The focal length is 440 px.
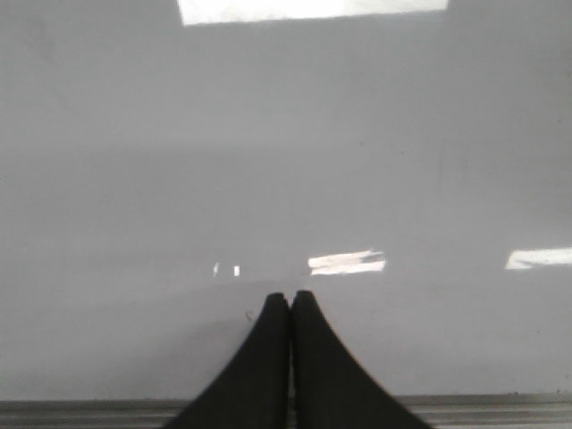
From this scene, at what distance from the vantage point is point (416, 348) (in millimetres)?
146

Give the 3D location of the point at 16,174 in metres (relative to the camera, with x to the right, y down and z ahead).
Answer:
(-0.091, -0.010, 0.147)

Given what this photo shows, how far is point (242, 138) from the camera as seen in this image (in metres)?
0.149

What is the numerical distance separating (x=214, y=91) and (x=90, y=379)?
103 mm

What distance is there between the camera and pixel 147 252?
0.147m

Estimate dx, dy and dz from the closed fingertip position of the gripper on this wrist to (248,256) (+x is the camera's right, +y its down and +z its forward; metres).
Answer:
(-0.014, -0.015, 0.030)

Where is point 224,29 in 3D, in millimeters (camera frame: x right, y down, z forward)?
(-22, -61, 151)

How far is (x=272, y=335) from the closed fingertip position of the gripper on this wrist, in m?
0.029

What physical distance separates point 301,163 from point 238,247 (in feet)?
0.117

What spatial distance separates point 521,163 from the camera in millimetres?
149

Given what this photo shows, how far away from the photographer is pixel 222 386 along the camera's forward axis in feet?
0.238

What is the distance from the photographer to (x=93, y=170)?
148 mm

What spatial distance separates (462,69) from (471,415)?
0.113 m

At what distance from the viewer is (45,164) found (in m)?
0.148

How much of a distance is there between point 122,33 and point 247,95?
47 millimetres

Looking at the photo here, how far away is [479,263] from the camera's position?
14.7cm

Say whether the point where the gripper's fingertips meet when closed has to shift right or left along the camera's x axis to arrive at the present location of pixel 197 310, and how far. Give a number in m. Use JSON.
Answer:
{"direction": "left", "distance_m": 0.031}

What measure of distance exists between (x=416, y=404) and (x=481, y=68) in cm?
11.3

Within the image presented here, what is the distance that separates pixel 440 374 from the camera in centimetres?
14.4

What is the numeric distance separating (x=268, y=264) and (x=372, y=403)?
84 mm

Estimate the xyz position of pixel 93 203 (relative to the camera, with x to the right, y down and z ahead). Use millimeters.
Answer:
(-66, -1, 147)

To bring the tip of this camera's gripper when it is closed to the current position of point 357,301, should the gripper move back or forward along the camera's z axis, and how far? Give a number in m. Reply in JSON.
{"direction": "forward", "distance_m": 0.029}
